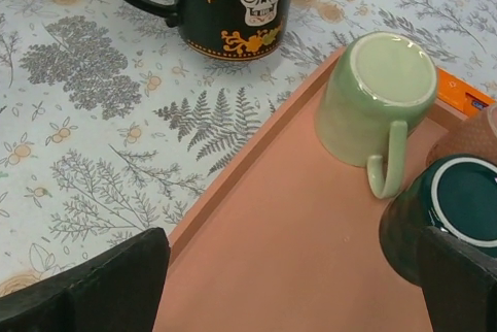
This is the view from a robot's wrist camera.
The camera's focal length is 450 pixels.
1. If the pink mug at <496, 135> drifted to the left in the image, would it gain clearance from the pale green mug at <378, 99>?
no
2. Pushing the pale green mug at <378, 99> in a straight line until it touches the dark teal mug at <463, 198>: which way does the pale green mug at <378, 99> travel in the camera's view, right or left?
right
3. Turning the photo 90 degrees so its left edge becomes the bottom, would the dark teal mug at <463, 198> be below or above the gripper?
above
